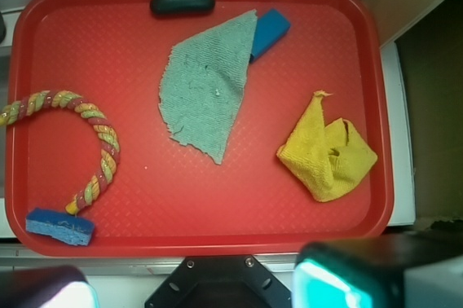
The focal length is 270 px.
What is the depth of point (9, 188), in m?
0.26
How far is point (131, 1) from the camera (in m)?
0.29
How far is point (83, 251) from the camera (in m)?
0.26
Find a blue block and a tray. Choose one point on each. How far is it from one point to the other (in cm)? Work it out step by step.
Blue block: at (271, 30), depth: about 28.3 cm
Tray: at (156, 192), depth: about 28.0 cm
Gap in the image plane: about 21.4 cm
Depth gap = 28.3 - 28.0 = 0.3 cm
Distance = sqrt(gap in the image plane^2 + depth gap^2) = sqrt(21.4^2 + 0.3^2) = 21.4 cm
